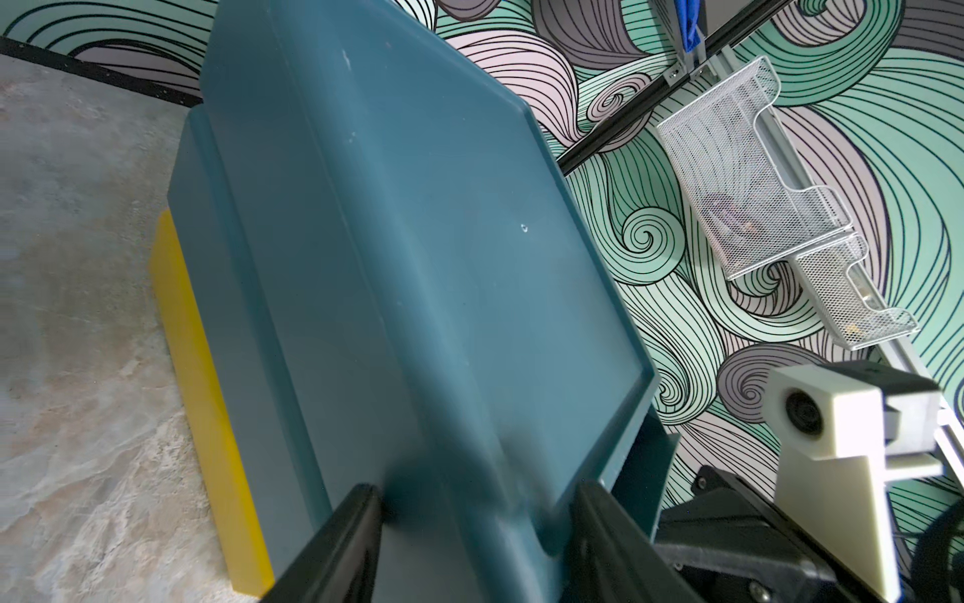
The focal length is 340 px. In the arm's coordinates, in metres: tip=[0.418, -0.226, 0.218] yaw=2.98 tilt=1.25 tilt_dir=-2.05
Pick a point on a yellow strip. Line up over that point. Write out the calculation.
Yellow strip: at (232, 505)
Where the gripper would land: (477, 495)
Offset right in the image ~ -0.027 m
Offset up in the image ~ 0.015 m, ignoring height (the point only appears below the landing spot because of the viewpoint)
Image right, in the arm's axes = (cos(yaw), sin(yaw)) = (cos(2.98), sin(2.98)) = (-0.987, 0.161)
Image up, in the arm's axes = (-sin(yaw), cos(yaw)) = (-0.161, -0.987)
Move = offset right * image right + offset up * image up = -0.027 * (-0.987, 0.161) + 0.015 * (-0.161, -0.987) = (0.024, -0.019) m
Target = tip + move = (0.418, -0.226) + (0.024, -0.019) = (0.442, -0.245) m
Length of the move = sqrt(0.024**2 + (-0.019)**2) = 0.031 m
Lined up already (within 0.02 m)? 0.031 >= 0.02, so no
